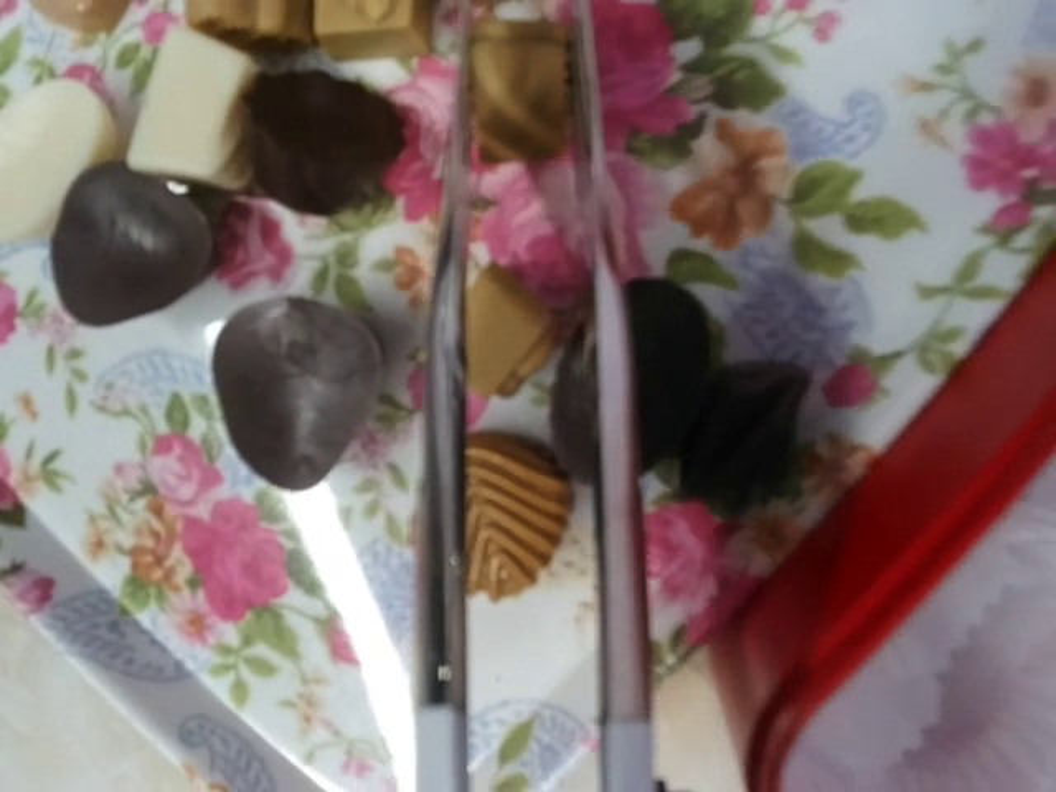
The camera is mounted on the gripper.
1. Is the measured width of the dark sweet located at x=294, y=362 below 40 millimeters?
Yes
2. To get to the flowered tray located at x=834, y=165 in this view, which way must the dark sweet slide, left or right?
Right
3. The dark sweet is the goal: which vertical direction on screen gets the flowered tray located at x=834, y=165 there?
Down
